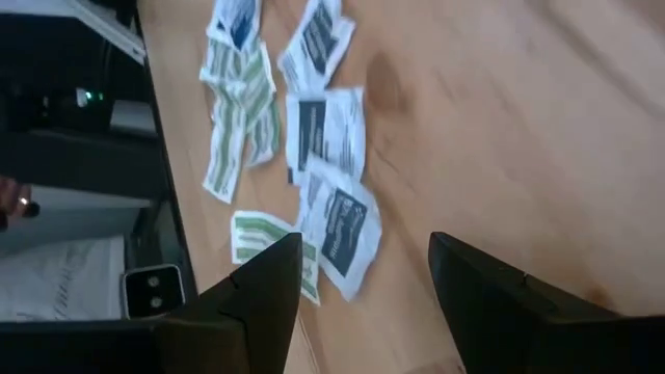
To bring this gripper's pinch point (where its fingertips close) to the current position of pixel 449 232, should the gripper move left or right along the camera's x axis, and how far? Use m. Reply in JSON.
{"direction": "right", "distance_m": 0.028}

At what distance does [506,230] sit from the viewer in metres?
0.103

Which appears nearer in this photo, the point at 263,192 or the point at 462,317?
the point at 462,317

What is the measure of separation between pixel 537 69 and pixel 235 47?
19.9 centimetres

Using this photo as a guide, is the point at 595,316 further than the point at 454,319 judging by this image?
No

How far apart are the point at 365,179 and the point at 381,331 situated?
0.064 meters

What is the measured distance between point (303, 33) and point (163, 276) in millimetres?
234

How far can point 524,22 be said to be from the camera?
0.100m

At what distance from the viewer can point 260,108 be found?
209mm

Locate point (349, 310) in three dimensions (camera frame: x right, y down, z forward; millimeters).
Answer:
(5, 56, 152)

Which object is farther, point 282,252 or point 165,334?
point 282,252

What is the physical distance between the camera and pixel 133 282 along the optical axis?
274 mm

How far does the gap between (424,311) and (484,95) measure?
0.258 ft

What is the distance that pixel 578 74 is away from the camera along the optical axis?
90 millimetres

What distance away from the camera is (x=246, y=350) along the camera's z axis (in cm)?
5.9

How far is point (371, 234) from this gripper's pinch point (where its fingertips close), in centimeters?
3.1

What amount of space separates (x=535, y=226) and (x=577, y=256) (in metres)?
0.012

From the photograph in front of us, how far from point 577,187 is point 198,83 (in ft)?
0.944

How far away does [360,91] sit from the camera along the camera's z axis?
0.483ft

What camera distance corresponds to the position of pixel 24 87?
0.535m

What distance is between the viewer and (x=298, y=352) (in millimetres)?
181

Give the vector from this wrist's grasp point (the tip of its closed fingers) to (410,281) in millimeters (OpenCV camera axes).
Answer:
(17, 18, 19)

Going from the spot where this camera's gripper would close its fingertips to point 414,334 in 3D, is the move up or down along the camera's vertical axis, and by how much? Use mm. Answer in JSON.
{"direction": "down", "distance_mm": 37}

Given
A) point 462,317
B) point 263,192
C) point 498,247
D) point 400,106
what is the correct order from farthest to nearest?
point 263,192 > point 400,106 > point 498,247 > point 462,317

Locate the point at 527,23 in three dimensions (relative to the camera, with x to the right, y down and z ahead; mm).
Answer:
(56, -48, 99)

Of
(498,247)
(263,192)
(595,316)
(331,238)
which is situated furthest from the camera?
(263,192)

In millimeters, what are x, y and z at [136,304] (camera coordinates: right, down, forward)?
(-162, 95, 267)
